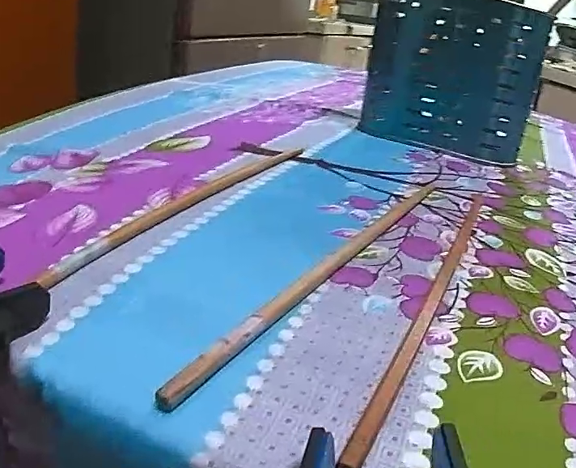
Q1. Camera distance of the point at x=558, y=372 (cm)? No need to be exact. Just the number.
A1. 16

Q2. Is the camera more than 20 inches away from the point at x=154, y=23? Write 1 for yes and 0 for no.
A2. 1

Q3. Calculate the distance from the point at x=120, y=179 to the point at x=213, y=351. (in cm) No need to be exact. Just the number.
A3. 19

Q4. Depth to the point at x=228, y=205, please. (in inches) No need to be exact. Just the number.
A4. 11

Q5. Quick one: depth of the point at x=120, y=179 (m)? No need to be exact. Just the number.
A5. 0.31

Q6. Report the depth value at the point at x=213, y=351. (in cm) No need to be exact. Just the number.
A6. 16

